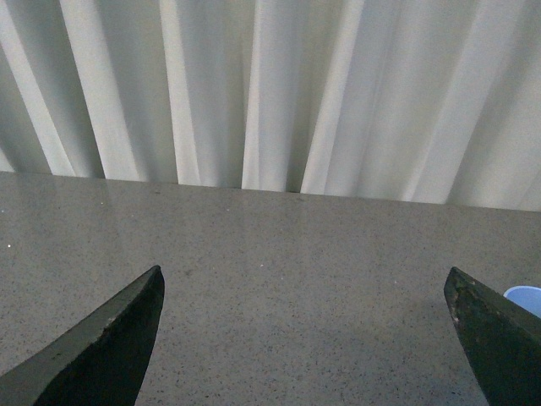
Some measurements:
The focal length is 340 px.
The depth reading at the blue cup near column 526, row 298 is 327 mm.
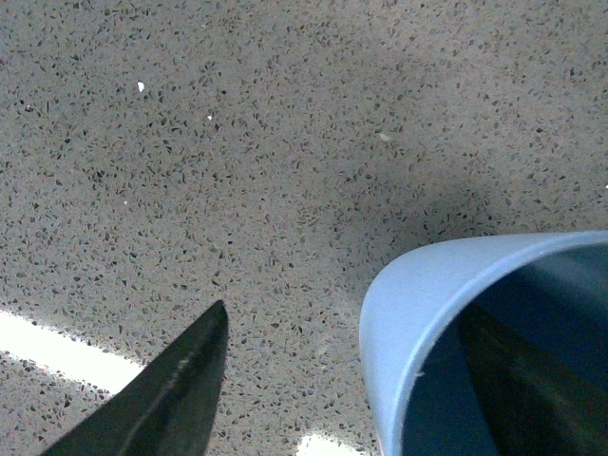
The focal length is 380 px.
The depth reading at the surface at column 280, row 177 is 163 mm.
